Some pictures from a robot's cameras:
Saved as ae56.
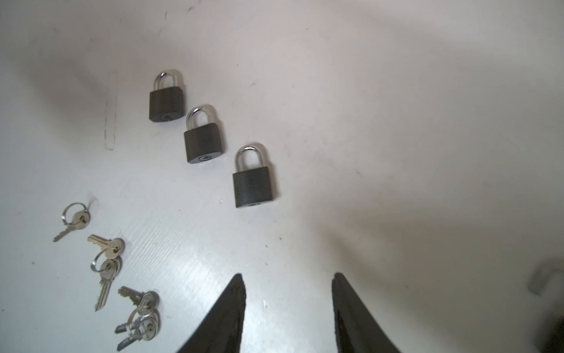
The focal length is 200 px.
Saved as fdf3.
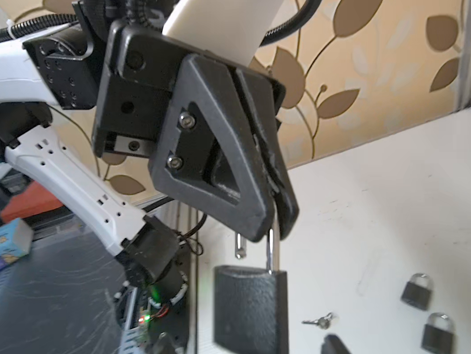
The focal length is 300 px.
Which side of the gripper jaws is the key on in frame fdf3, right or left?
right

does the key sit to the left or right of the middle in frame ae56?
left

